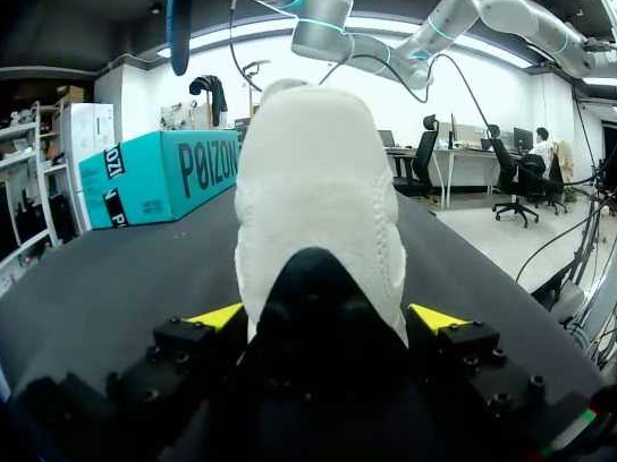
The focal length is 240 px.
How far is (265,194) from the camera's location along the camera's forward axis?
0.07 meters

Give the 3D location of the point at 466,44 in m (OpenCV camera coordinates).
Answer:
(2.203, -2.670, 2.033)

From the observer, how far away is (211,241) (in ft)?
0.90

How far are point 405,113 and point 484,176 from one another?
63.87 inches

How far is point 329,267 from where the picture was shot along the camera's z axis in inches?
2.72

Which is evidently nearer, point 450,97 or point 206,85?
point 206,85

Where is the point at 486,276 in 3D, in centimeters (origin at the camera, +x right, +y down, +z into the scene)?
(14.5, 3.9, 15.5)

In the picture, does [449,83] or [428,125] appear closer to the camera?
[428,125]

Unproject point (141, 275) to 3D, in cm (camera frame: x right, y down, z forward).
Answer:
(-17.3, 4.7, 20.0)

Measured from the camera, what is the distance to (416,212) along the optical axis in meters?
0.32

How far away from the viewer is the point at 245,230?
0.260ft

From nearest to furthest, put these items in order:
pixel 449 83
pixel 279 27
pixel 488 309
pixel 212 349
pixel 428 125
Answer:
pixel 212 349 < pixel 488 309 < pixel 428 125 < pixel 279 27 < pixel 449 83

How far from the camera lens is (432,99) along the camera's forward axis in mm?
2649

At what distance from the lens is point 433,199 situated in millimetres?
2795

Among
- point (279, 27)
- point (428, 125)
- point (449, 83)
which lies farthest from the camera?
point (449, 83)

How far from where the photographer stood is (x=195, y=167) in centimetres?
43.5

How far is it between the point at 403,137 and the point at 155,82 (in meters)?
3.90

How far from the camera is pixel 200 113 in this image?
8.823 feet

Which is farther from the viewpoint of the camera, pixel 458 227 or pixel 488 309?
pixel 458 227

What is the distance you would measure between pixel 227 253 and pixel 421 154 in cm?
224.9

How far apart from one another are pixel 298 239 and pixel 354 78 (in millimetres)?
3308

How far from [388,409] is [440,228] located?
0.777ft

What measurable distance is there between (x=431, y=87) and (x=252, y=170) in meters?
3.63
